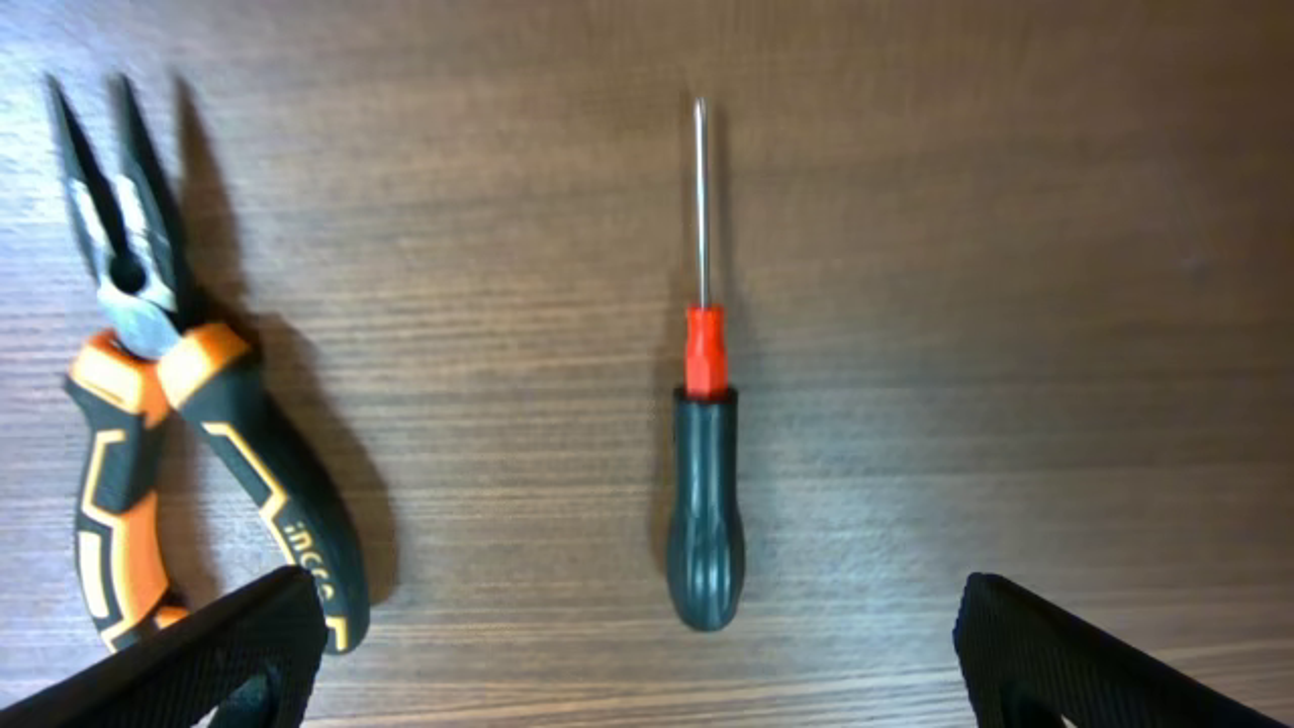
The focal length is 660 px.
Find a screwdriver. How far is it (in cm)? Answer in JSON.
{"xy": [708, 542], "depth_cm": 18.4}
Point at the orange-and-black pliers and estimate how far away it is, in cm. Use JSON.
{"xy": [168, 362], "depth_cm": 16.2}
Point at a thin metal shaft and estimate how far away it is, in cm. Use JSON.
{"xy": [698, 108], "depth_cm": 16.3}
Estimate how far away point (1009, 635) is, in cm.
8.2
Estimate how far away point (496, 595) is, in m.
0.21
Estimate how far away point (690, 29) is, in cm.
15.8
